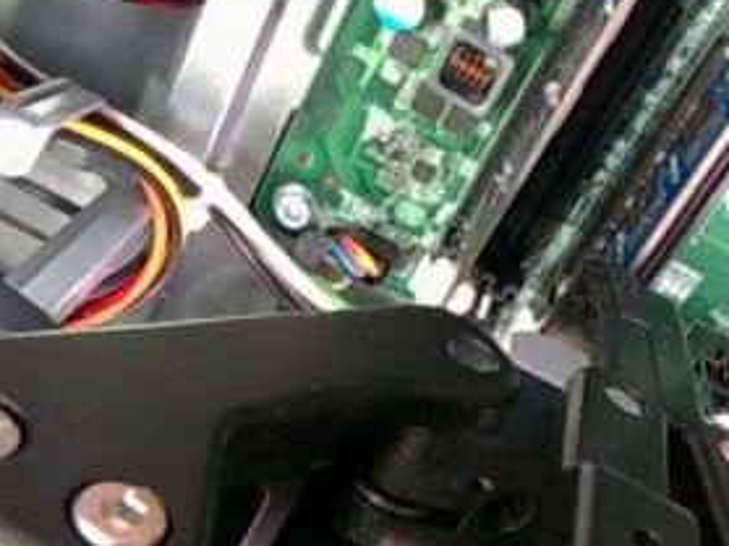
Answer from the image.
(1) Find the distance between the spot at pixel (414, 372) and the camera.
a. 0.11 m
b. 0.19 m
Solution: a
(2) depth of the spot at pixel (372, 16)
a. 0.37 m
b. 0.17 m
Solution: b
(3) How far off is the spot at pixel (492, 79) from whoever took this picture?
a. 0.08 m
b. 0.17 m
c. 0.04 m
d. 0.02 m
Solution: b
(4) Would you say the spot at pixel (178, 239) sits under 0.4 m away from the camera?
a. No
b. Yes
Solution: b
(5) Which of the spot at pixel (617, 231) or the spot at pixel (45, 194) is the shorter distance from the camera?
a. the spot at pixel (45, 194)
b. the spot at pixel (617, 231)
Solution: b
